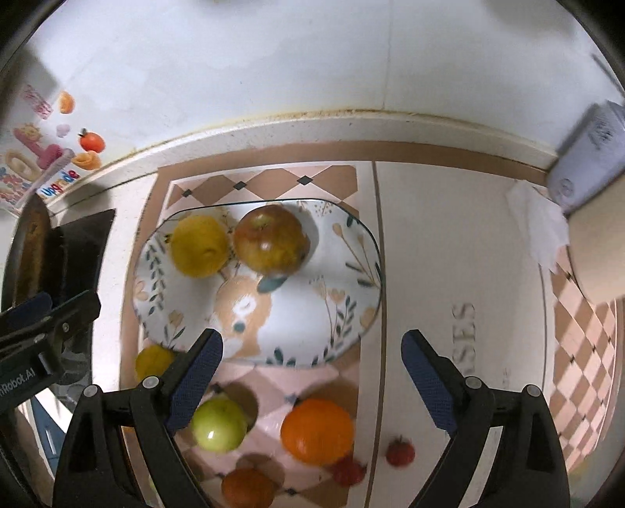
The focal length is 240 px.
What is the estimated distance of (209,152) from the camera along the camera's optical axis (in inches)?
11.61

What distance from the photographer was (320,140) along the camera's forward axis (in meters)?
0.280

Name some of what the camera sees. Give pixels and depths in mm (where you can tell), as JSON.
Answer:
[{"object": "cream container", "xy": [598, 254]}, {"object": "green apple", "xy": [219, 424], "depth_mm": 165}, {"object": "yellow fruit", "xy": [200, 246], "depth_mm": 197}, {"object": "floral plate", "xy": [344, 270], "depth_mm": 226}, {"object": "red-brown apple", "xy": [272, 239], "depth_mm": 186}, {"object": "tissue box", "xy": [586, 156]}]

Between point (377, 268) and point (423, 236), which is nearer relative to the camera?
point (377, 268)

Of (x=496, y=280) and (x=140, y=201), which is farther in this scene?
(x=140, y=201)

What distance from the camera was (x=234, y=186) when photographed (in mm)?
282

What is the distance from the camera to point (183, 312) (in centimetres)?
23.6

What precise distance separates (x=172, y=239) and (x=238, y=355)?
12.2 cm

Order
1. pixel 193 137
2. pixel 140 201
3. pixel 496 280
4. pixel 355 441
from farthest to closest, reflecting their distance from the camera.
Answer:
1. pixel 140 201
2. pixel 193 137
3. pixel 496 280
4. pixel 355 441

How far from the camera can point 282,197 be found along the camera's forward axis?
0.879 ft

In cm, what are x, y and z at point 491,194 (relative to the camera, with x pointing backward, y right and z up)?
(-23.5, 23.1, 9.1)

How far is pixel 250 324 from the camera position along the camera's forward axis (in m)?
0.224

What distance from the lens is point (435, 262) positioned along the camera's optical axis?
8.86 inches

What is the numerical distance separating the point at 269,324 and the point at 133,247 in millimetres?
236

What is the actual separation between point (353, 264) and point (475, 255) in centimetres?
14.1

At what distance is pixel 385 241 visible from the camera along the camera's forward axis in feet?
0.781

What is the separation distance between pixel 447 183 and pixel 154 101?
0.379 metres

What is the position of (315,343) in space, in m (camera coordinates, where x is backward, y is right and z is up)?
(-0.204, 0.005, -0.068)
